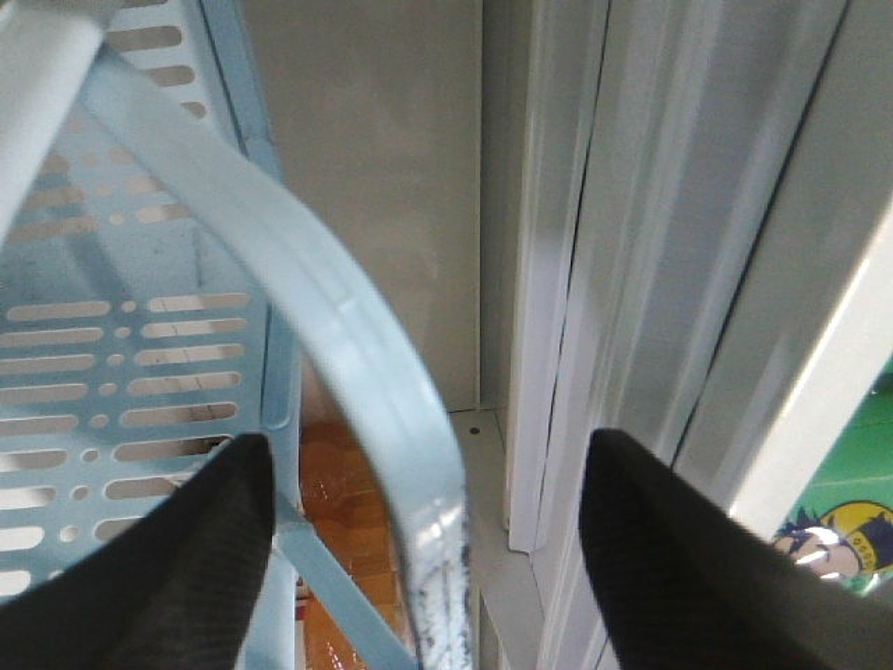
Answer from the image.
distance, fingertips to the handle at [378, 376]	3.7 centimetres
